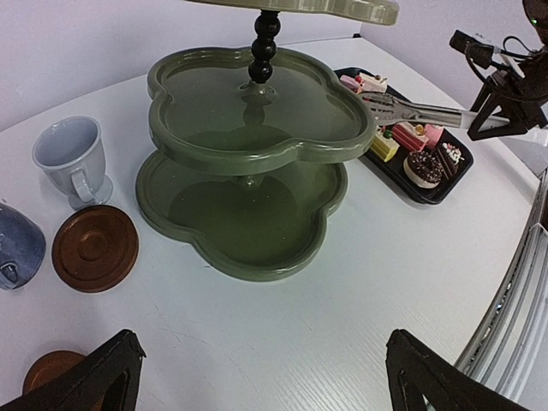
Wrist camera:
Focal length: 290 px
Input: depth from camera for point x=508, y=81
[inches]
Output: 9.5
Input: Report the point-to-point distance between point x=187, y=121 and point x=397, y=224. [inches]
Output: 12.0
Input: Of point x=187, y=121 and point x=397, y=224, which sits deeper in the scene?
Output: point x=397, y=224
Input: Camera distance of point x=341, y=241 in inches?
Output: 13.8
Input: Which sits further from the lens, point x=415, y=154 or point x=377, y=332?
Output: point x=415, y=154
